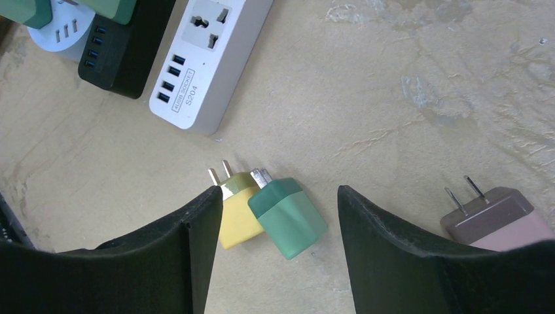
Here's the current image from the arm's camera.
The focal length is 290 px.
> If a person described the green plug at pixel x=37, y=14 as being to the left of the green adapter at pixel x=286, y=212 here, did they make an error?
No
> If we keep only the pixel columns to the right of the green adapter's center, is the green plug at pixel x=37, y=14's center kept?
No
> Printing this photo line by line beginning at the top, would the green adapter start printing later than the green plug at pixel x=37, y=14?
Yes
